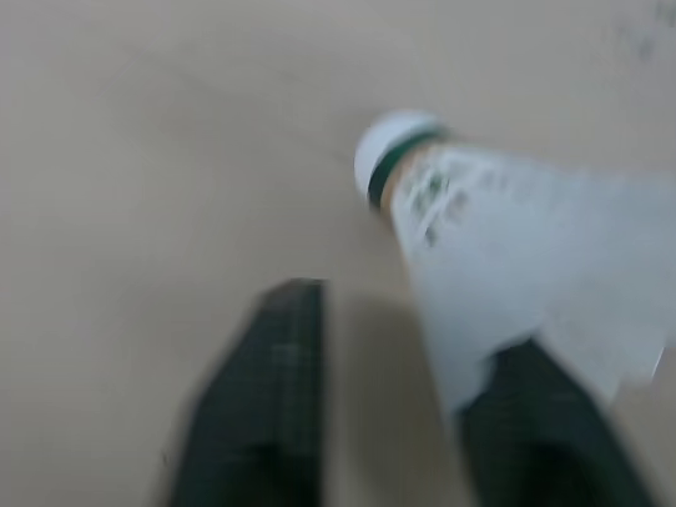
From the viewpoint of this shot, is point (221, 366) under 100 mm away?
Yes
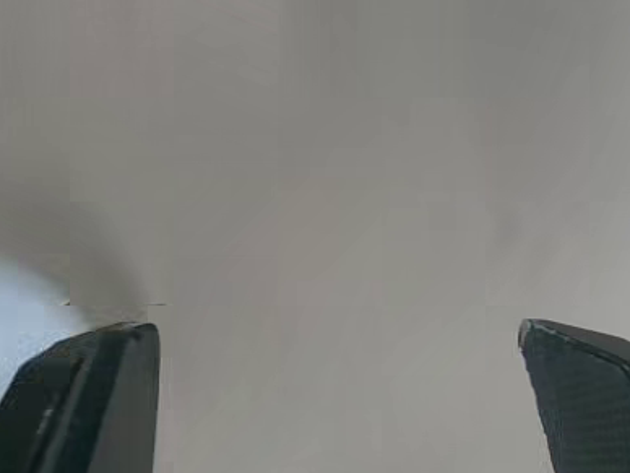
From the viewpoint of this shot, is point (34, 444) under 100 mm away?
Yes
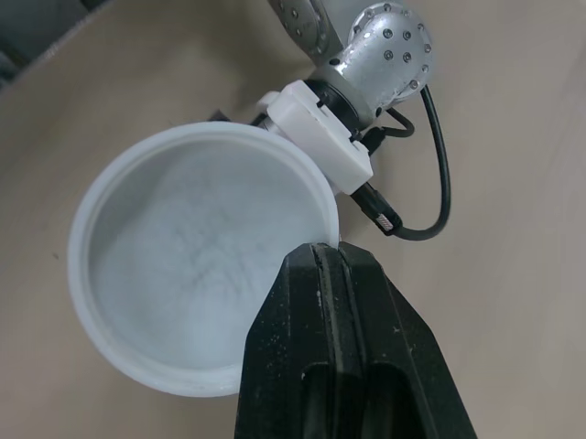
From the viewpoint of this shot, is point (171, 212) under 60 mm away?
No
